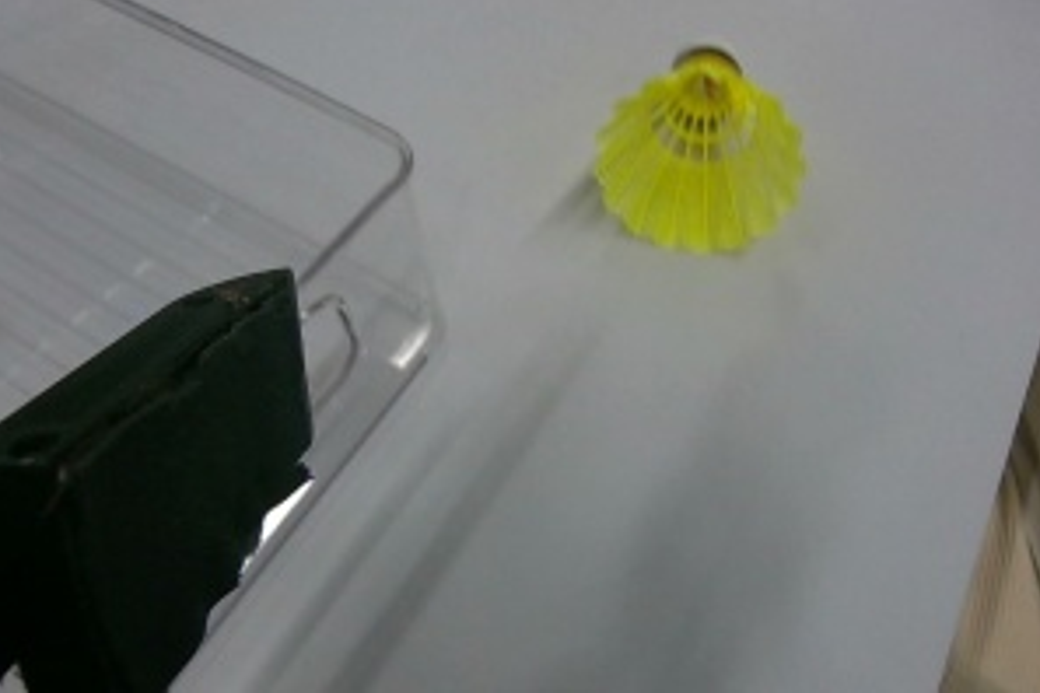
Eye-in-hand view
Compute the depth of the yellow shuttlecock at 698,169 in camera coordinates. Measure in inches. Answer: The yellow shuttlecock at 698,169 sits about 10.1 in away.
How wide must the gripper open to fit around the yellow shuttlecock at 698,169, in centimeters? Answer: About 6.1 cm.
